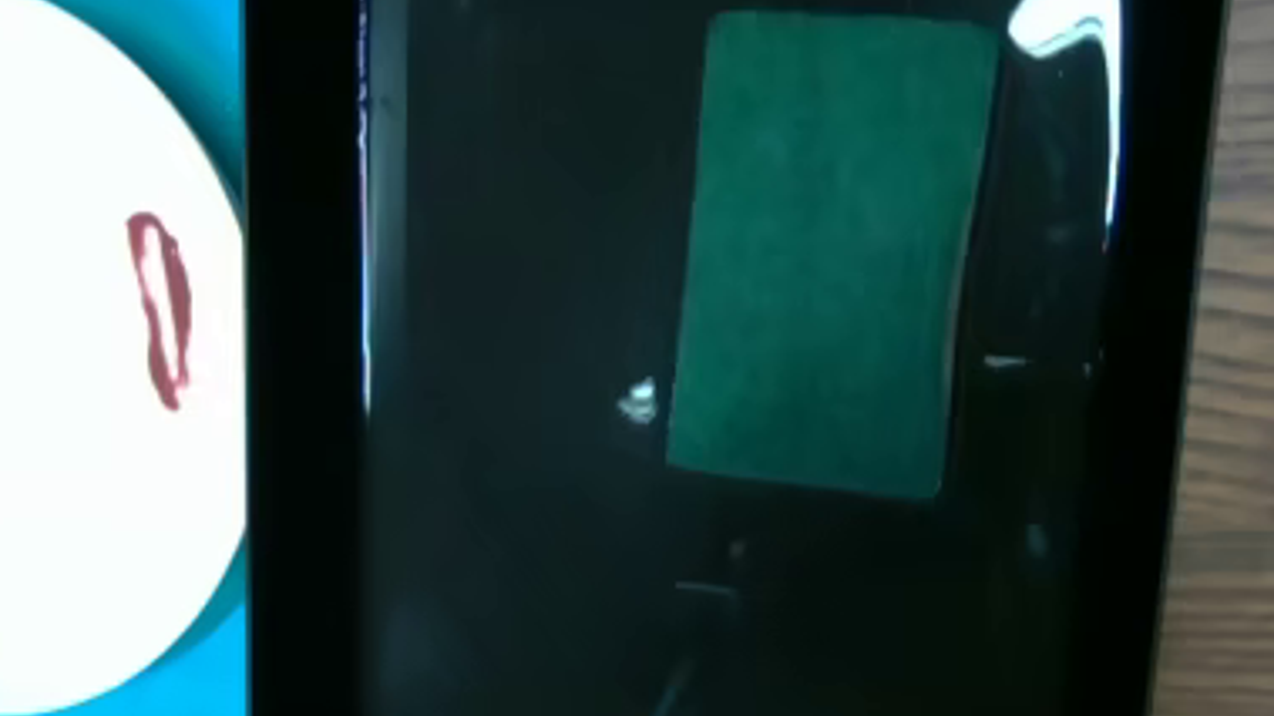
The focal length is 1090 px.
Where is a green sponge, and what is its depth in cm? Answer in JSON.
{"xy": [845, 99], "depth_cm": 20.8}
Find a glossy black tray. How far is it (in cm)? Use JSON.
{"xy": [684, 714], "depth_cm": 26.1}
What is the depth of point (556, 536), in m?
0.263
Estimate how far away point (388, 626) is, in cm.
27.4
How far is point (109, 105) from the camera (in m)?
0.268
